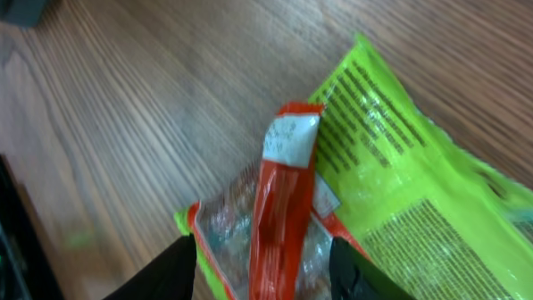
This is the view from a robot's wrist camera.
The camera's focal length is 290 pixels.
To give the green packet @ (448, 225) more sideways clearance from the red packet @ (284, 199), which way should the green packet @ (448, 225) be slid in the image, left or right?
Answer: right
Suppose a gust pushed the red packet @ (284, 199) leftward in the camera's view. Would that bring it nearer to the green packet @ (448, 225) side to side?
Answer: no
